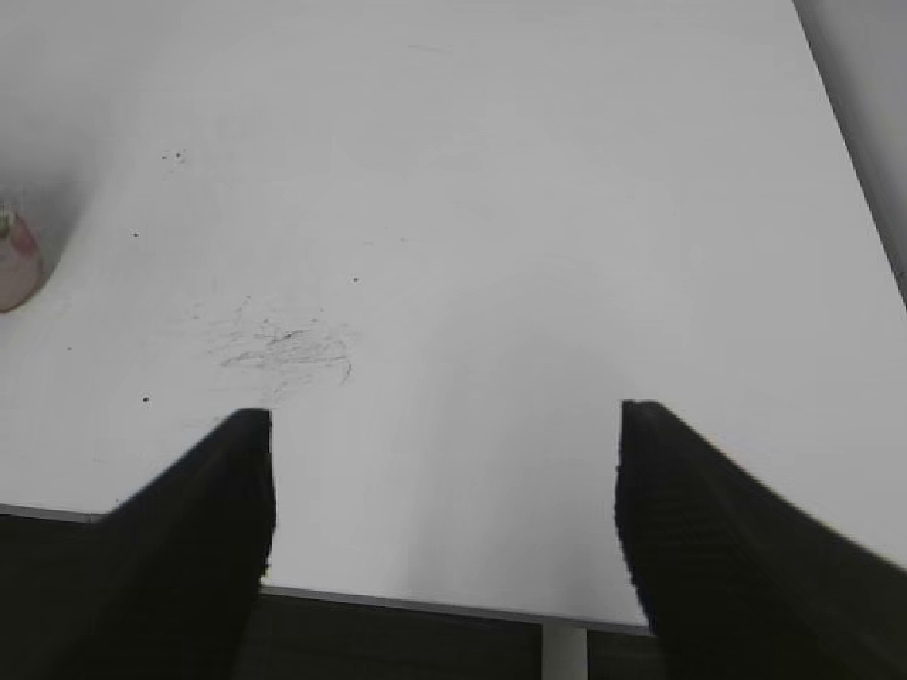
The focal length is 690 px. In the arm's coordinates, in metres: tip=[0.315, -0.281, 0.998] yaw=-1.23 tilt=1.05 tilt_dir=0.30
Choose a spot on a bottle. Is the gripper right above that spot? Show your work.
Bottle: pixel (13, 262)
Where the gripper would land: (404, 678)
Gap right in the image ≈ -0.229 m
Gap up in the image ≈ 0.213 m
Image right, in the arm's axes = (cos(yaw), sin(yaw)) = (cos(-1.23), sin(-1.23)) = (0.334, -0.942)
Image up, in the arm's axes = (-sin(yaw), cos(yaw)) = (0.942, 0.334)
Move = gap right * image right + gap up * image up = -0.229 * (0.334, -0.942) + 0.213 * (0.942, 0.334) = (0.124, 0.287) m
New position = tip + move = (0.315, -0.281) + (0.124, 0.287) = (0.439, 0.006) m
Length of the move = sqrt(0.124^2 + 0.287^2) = 0.313 m
Lined up (within 0.02 m)? 0.313 >= 0.02, so no
